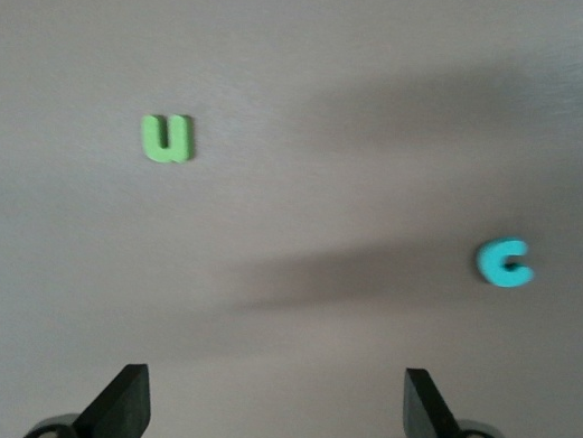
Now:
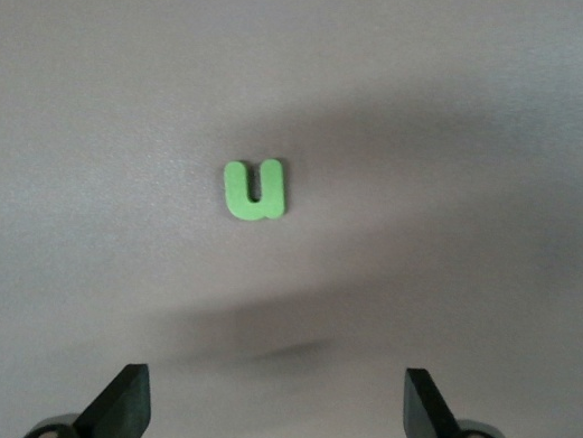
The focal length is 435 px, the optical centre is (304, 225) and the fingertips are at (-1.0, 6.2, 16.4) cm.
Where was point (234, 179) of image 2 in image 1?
[149, 129]
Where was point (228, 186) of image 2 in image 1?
[145, 134]
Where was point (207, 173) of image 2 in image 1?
[132, 122]
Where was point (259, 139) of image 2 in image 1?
[174, 99]
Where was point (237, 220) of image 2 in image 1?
[151, 162]
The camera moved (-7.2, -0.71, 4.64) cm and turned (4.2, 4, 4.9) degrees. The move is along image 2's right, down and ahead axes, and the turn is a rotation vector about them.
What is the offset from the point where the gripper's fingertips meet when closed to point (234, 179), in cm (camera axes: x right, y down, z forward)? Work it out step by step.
In image 1: (149, 129)
Lens distortion: small
Without the rotation = (149, 129) rotated by (-4.2, -4, -4.9) degrees = (110, 175)
Shift in x = 110 − 234 = -124 px
Pixels from centre = 110 − 304 = -194 px
Depth = (focal length × move right − pixels from centre × move ahead) / shift = (435 × (-7.2) − (-194) × 4.64) / (-124) = (-3132 − (-900.16)) / (-124) = -2231.84 / (-124) = 18.0 cm
Right of the camera = (x − centre x) × depth / focal length = (234 − 304) × 18.0 / 435 = -2.9 cm
Down from the camera = (y − centre y) × depth / focal length = (179 − 225) × 18.0 / 435 = -1.9 cm
From the fingertips = (right, down, depth) − fingertips = (-2.9, -1.9, 18.0) − (-1.0, 6.2, 16.4) = (-1.9, -8.1, 1.6) cm
Between the fingers? no
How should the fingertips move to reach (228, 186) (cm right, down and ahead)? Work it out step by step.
In image 1: (145, 134)
Lens distortion: small
Without the rotation = (145, 134) rotated by (-4.2, -4, -4.9) degrees = (106, 180)
Shift in x = 106 − 228 = -122 px
Pixels from centre = 106 − 304 = -198 px
Depth = (focal length × move right − pixels from centre × move ahead) / shift = (435 × (-7.2) − (-198) × 4.64) / (-122) = (-3132 − (-918.72)) / (-122) = -2213.28 / (-122) = 18.1 cm
Right of the camera = (x − centre x) × depth / focal length = (228 − 304) × 18.1 / 435 = -3.2 cm
Down from the camera = (y − centre y) × depth / focal length = (186 − 225) × 18.1 / 435 = -1.6 cm
From the fingertips = (right, down, depth) − fingertips = (-3.2, -1.6, 18.1) − (-1.0, 6.2, 16.4) = (-2.2, -7.8, 1.7) cm
Between the fingers? no
